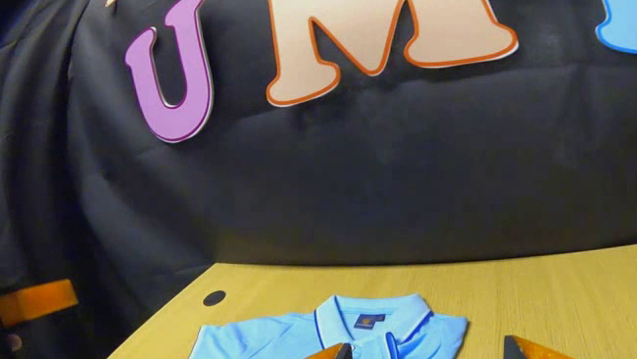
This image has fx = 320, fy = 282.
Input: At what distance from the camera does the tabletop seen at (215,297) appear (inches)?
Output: approximately 23 in
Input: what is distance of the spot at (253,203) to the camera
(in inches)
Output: approximately 23 in
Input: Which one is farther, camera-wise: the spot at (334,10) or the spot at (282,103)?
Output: the spot at (282,103)
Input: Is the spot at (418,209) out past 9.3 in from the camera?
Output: yep
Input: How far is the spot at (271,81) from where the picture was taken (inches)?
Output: approximately 18 in
